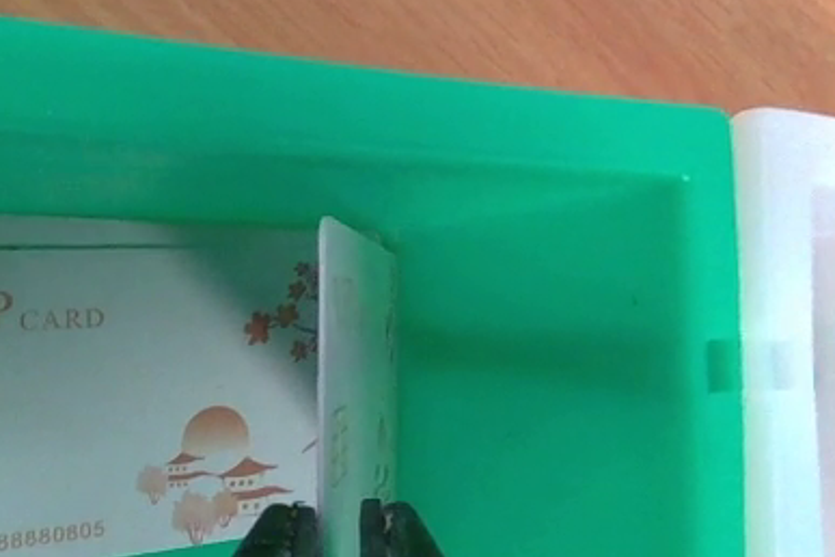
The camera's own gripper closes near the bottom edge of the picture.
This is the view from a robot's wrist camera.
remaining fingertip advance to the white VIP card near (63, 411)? Roughly 0.047 metres
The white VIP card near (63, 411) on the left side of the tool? Yes
